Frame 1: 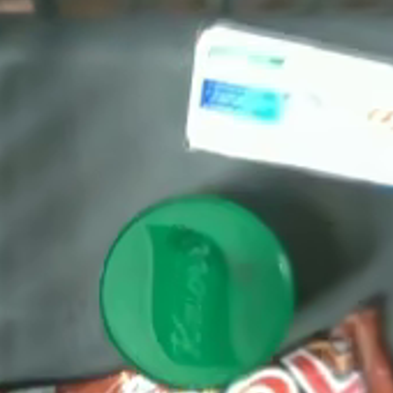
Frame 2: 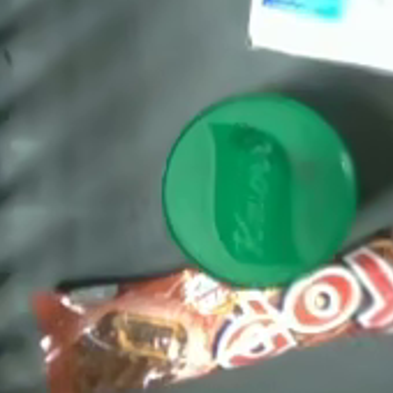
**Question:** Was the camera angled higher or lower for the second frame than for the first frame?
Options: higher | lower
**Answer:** lower

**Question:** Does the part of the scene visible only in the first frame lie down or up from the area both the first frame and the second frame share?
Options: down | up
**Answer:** up

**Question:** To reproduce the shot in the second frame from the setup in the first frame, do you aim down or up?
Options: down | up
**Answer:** down

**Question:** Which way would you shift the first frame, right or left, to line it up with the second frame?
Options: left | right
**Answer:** right

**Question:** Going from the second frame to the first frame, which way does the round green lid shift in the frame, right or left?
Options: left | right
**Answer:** left

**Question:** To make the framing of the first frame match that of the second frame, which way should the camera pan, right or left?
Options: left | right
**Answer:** left

